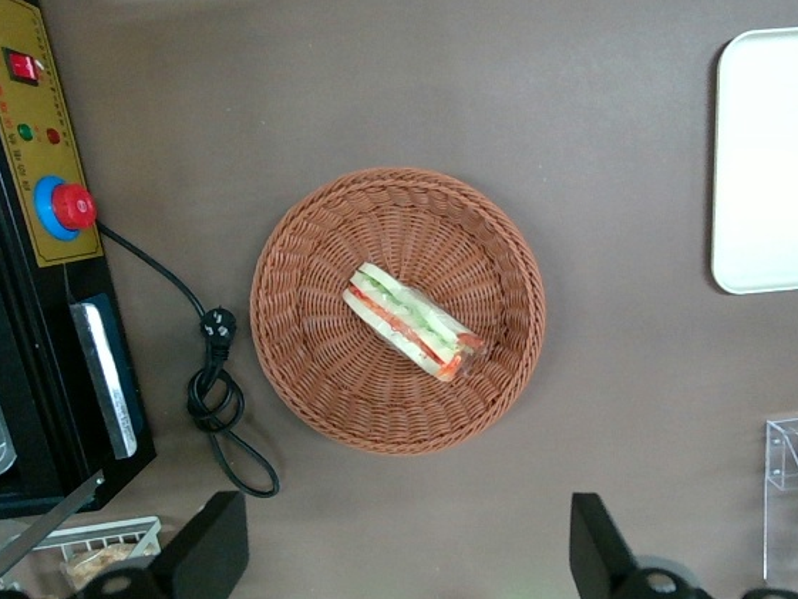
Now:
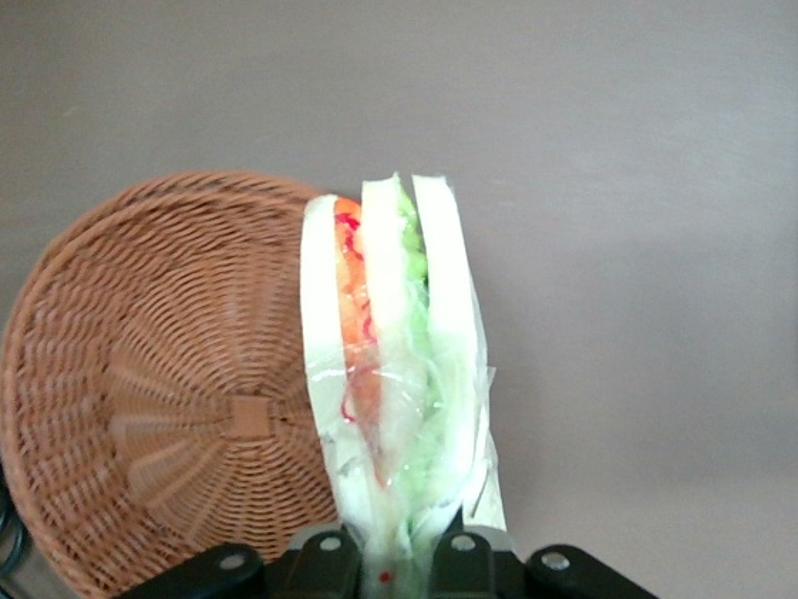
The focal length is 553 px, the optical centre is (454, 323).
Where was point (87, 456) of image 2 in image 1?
[294, 342]
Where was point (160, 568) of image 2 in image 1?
[344, 406]
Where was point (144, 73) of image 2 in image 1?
[315, 98]
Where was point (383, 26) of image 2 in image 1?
[470, 71]
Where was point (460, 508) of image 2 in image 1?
moved
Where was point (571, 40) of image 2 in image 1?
[581, 83]
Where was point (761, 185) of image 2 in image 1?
[682, 166]
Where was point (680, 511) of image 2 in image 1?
[639, 348]
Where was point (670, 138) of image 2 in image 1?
[635, 140]
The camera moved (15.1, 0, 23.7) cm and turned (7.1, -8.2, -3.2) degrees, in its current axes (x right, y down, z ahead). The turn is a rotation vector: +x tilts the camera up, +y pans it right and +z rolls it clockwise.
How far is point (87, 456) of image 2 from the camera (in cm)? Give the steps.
Same point in image 1: (294, 342)
Lens distortion: small
Without the rotation = (294, 342) rotated by (-7.1, 8.2, 3.2) degrees = (373, 403)
Shift in x = 373 − 87 = 286 px
Pixels from centre = 373 − 454 = -81 px
Depth = (focal length × move right − pixels from centre × move ahead) / shift = (553 × 15.1 − (-81) × 23.7) / 286 = (8350.3 − (-1919.7)) / 286 = 10270 / 286 = 35.9 cm
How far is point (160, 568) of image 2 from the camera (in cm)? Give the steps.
Same point in image 1: (344, 406)
Lens distortion: small
Without the rotation = (344, 406) rotated by (-7.1, 8.2, 3.2) degrees = (416, 471)
Shift in x = 416 − 160 = 256 px
Pixels from centre = 416 − 454 = -38 px
Depth = (focal length × move right − pixels from centre × move ahead) / shift = (553 × 15.1 − (-38) × 23.7) / 256 = (8350.3 − (-900.6)) / 256 = 9250.9 / 256 = 36.1 cm
